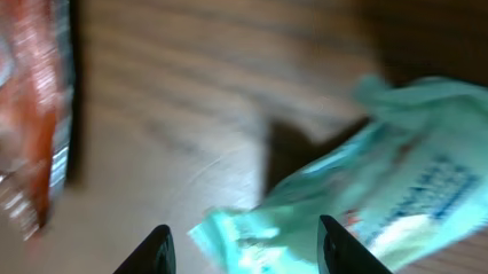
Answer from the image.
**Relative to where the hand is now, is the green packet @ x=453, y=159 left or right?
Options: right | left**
right

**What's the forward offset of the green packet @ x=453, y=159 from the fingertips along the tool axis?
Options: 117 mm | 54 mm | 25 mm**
25 mm

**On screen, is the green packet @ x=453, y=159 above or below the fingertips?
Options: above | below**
above

